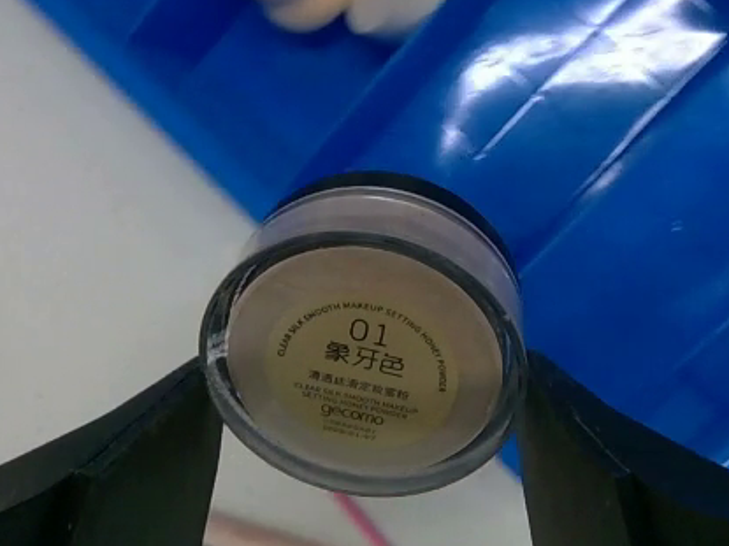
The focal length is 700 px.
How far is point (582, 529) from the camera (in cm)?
9.5
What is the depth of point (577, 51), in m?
0.276
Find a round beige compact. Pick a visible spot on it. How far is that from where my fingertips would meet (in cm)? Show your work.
Where the fingertips would meet: at (369, 367), depth ≈ 14.9 cm
Round beige compact: at (364, 360), depth ≈ 12.9 cm
Ahead = object depth - fingertip depth = 12.9 - 14.9 = -2.0 cm
Right of the fingertips ≈ 0.0 cm
Down from the fingertips ≈ -0.4 cm
Total distance = √(ahead² + right² + down²) = √((-2.0)² + 0.0² + (-0.4)²) = 2.0 cm
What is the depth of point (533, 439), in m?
0.127
